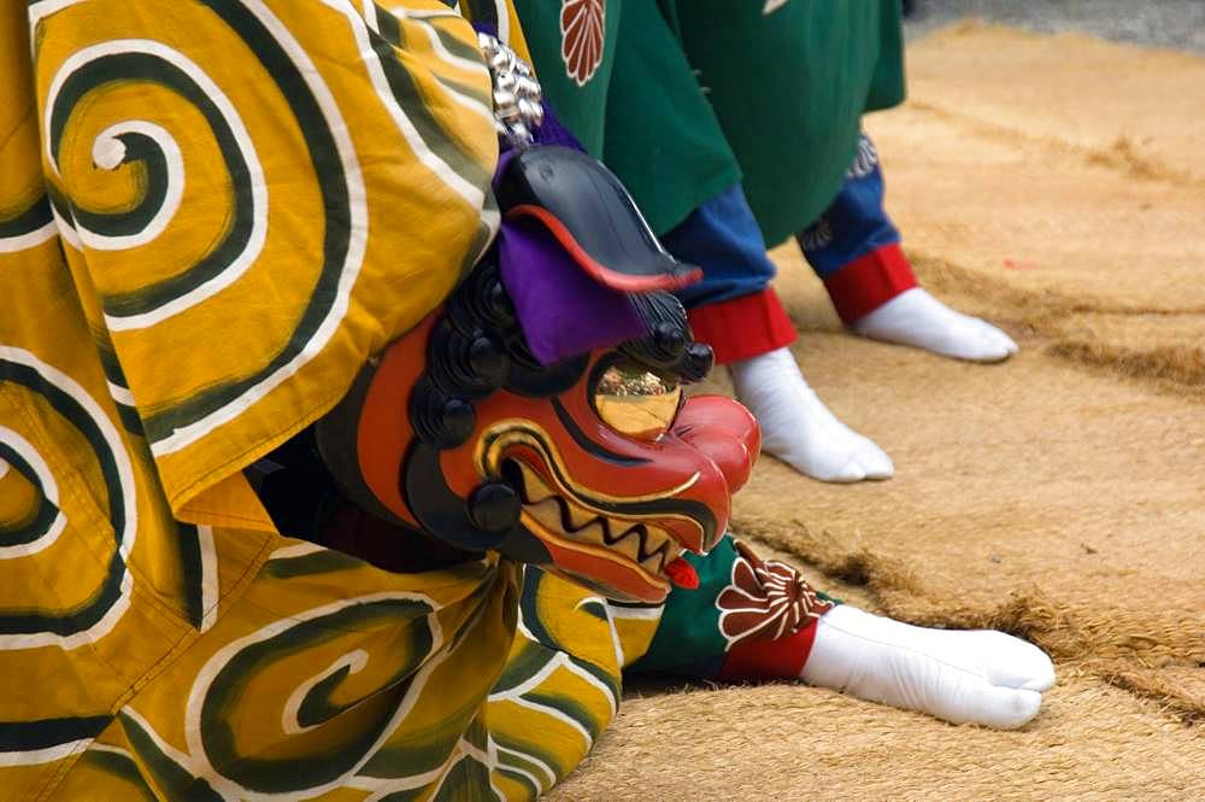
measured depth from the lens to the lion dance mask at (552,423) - 7 ft
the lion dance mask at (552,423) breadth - 1 ft
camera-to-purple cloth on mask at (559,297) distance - 7 ft
